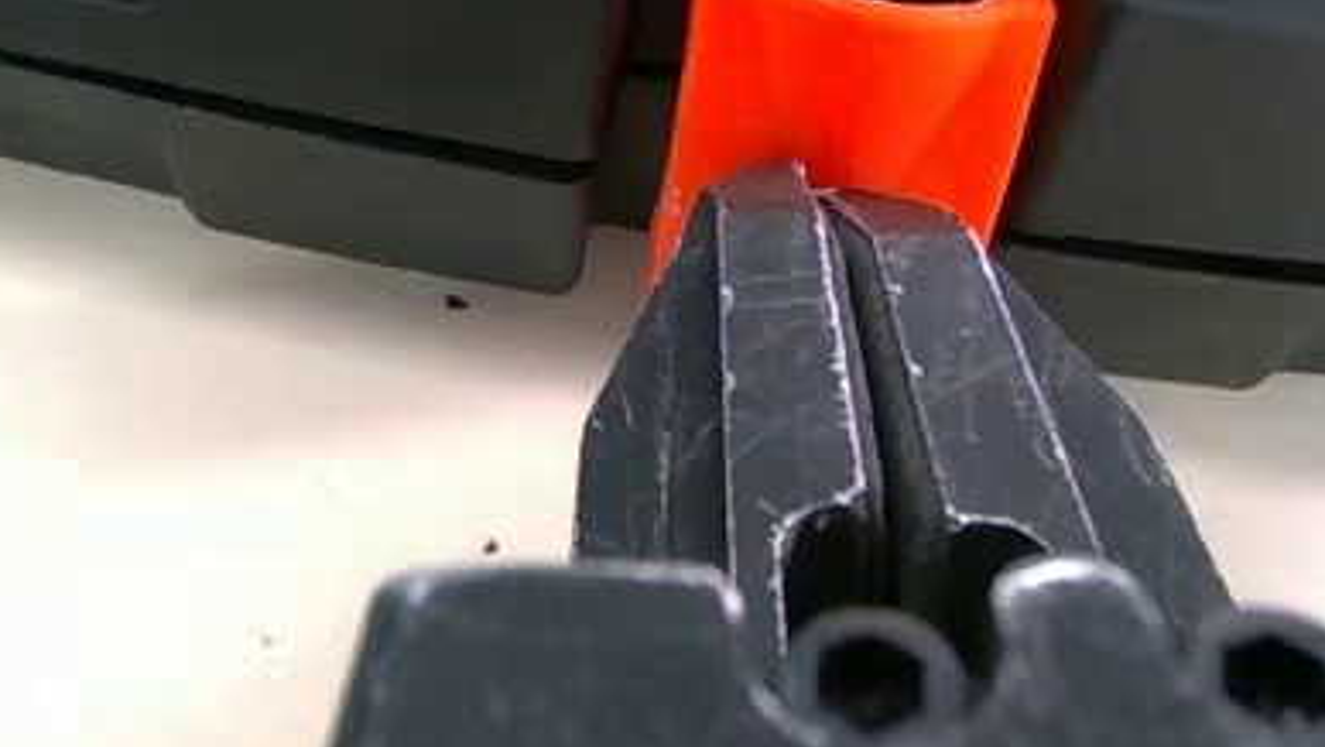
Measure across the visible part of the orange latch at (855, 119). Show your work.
True span ≈ 2.5 cm
Edges: (679, 90), (1017, 146)
Span in pixels = √((1017 - 679)² + (146 - 90)²) = 343 px
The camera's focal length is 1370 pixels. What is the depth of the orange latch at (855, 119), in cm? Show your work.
Distance = focal length × true span / span in pixels = 1370 × 2.5 / 343 = 10.0 cm
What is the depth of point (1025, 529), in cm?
6.1
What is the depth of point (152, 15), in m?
0.109
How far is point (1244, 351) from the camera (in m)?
0.137
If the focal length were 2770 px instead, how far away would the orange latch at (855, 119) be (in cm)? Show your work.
Distance = focal length × true span / span in pixels = 2770 × 2.5 / 343 = 20.2 cm
